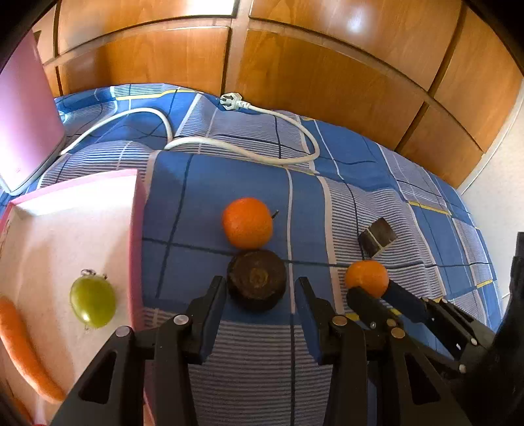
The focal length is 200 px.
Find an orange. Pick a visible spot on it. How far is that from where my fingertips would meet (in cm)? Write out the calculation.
Where the fingertips would meet: pixel (259, 280), depth ≈ 13.1 cm
Orange: pixel (248, 222), depth ≈ 13.2 cm
Forward = object depth − fingertip depth = 13.2 − 13.1 = 0.1 cm
Right of the fingertips ≈ -0.7 cm
Down from the fingertips ≈ -3.9 cm
Total distance = √(forward² + right² + down²) = √(0.1² + (-0.7)² + (-3.9)²) = 4.0 cm
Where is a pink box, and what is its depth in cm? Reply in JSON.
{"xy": [136, 210], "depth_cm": 12.1}
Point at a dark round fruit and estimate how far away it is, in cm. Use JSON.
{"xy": [257, 279], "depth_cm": 12.1}
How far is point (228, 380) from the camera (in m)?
0.097
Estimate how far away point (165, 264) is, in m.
0.132
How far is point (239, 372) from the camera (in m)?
0.101
